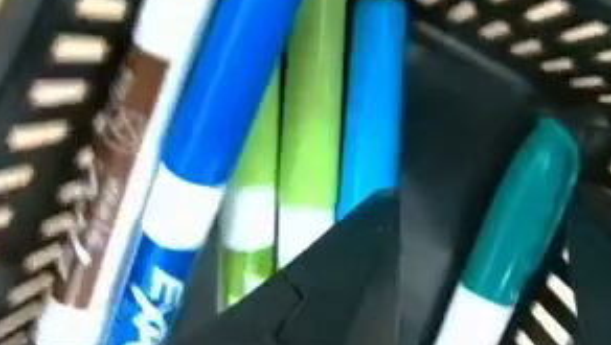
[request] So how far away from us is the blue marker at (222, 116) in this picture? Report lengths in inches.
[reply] Estimated at 4.2 inches.
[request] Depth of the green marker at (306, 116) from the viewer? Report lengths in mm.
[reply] I'd say 117 millimeters.
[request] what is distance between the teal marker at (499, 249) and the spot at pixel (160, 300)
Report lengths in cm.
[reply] I'd say 6.1 centimeters.
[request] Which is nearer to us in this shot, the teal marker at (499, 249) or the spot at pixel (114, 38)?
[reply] It looks like the spot at pixel (114, 38) is nearer.
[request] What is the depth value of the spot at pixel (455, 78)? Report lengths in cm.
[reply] That's 13.3 centimeters.
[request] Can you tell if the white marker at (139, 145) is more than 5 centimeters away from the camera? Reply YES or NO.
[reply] YES
